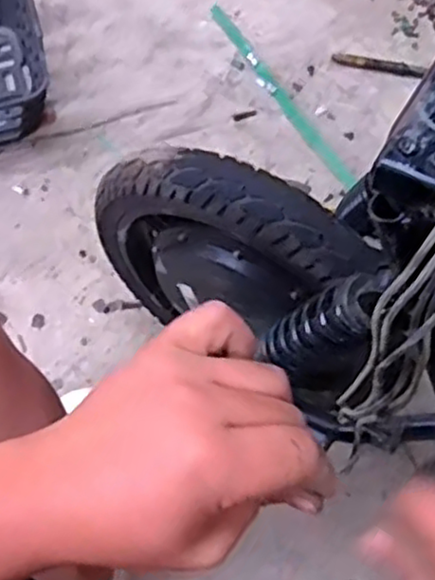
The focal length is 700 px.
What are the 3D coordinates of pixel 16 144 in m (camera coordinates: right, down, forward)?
(-0.337, -0.242, 1.187)

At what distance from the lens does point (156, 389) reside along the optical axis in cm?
26.6

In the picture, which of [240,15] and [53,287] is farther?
[240,15]

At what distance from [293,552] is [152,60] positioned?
34.78 inches

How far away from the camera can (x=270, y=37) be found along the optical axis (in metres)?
1.304

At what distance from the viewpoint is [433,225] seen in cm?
33.9

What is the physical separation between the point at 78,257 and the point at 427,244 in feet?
2.664

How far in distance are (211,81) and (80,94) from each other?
234 mm

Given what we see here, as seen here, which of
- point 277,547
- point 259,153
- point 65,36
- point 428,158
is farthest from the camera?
point 65,36

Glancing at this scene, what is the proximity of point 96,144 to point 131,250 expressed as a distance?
45.8cm

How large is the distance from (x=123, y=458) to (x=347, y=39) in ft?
3.879

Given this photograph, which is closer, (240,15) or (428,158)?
(428,158)

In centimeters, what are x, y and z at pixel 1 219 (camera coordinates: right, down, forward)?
(-34.7, -11.2, 112.8)

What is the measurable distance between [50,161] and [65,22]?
1.062 feet

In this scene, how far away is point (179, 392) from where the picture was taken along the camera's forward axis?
26.2 cm

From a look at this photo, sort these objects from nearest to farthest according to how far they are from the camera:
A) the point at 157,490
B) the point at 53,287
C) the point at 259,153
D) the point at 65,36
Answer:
the point at 157,490 → the point at 53,287 → the point at 259,153 → the point at 65,36

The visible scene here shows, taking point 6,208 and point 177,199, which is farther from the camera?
point 6,208

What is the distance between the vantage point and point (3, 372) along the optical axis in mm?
424

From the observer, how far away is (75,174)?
118.1cm

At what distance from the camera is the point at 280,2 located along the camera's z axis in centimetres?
134.1

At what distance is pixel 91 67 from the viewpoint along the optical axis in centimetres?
129.5

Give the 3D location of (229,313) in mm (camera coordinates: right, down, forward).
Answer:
(5, 10, 301)

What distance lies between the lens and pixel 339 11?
1324 millimetres
